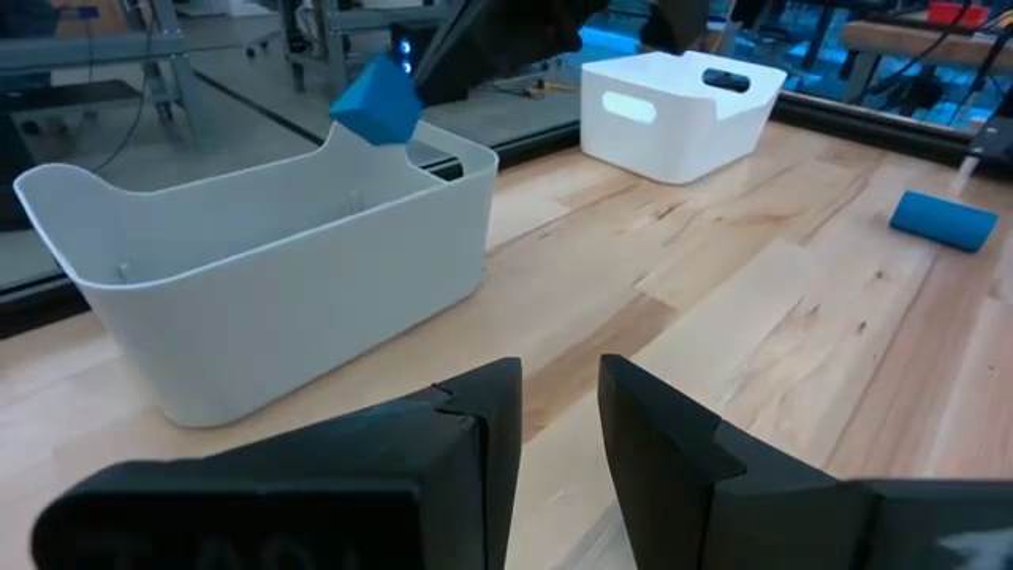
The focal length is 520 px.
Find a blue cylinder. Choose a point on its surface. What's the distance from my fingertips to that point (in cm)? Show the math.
Where the fingertips would meet: at (559, 380), depth: about 11.0 cm
Blue cylinder: at (955, 224), depth: about 39.1 cm
Ahead = object depth - fingertip depth = 39.1 - 11.0 = 28.1 cm
Right of the fingertips: about 33.1 cm
Down from the fingertips: about -7.0 cm
Distance = sqrt(ahead^2 + right^2 + down^2) = sqrt(28.1^2 + 33.1^2 + (-7.0)^2) = 44.0 cm
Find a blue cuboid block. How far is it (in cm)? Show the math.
Position in the image: (377, 108)
Opposite edges: (358, 135), (410, 80)
Size in pixels = sqrt((410 - 358)^2 + (135 - 80)^2) = 76 px
True size: about 3.6 cm
Distance from the camera = focal length * true size / size in pixels = 520 * 3.6 / 76 = 24.6 cm
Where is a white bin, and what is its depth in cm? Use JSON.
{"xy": [258, 269], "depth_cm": 19.3}
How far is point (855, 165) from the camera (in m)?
0.544
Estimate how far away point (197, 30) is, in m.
4.070
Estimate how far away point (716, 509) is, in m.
0.057
